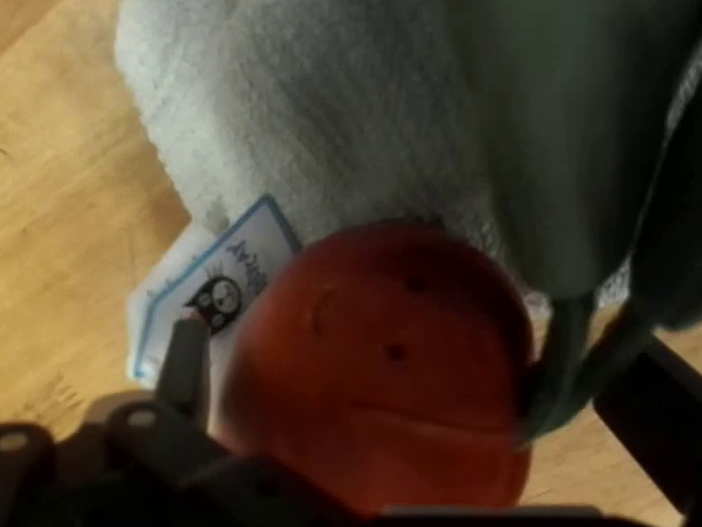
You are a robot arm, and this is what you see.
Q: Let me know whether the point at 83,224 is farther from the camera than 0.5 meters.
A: No
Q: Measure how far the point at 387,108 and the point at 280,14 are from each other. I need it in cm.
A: About 3.1 centimeters
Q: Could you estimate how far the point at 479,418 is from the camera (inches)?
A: About 5.4 inches
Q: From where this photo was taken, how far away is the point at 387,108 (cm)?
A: About 16.4 centimeters
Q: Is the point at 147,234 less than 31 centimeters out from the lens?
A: Yes
